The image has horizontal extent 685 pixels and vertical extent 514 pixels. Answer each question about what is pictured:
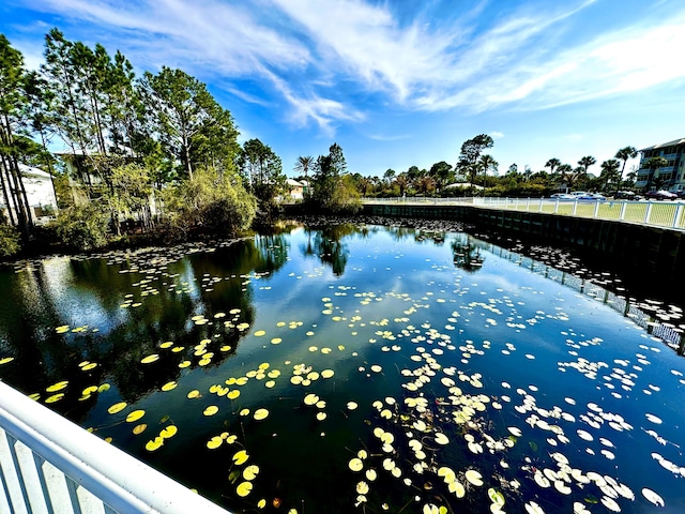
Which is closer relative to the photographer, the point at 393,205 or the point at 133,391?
the point at 133,391

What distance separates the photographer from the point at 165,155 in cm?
2367

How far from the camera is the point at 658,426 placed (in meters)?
3.41

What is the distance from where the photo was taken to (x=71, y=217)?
14.3 m

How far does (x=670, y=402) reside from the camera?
12.4 ft

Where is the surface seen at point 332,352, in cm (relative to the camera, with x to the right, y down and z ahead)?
(-18, 169, 499)

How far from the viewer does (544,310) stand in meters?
6.66

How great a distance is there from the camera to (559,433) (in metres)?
3.30

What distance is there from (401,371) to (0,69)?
70.5 ft

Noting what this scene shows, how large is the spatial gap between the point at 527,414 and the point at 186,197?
20.1 metres

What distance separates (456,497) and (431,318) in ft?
12.4

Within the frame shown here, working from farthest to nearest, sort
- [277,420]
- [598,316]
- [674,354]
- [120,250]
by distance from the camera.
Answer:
[120,250]
[598,316]
[674,354]
[277,420]

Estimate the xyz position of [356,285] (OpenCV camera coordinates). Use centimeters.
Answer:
(44, 87, 865)

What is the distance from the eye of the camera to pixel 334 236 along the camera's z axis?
19.3 metres

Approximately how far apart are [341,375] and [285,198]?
40044 millimetres

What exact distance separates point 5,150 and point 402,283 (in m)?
20.1

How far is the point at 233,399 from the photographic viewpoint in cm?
389

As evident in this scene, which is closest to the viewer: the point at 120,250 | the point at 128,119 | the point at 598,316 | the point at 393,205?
the point at 598,316

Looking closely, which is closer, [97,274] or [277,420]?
[277,420]

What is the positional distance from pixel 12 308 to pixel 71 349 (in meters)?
3.88

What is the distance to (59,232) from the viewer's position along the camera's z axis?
557 inches

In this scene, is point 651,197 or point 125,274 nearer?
point 125,274

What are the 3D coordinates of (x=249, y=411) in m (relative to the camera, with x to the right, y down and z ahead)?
(-1.20, 2.01, 3.69)
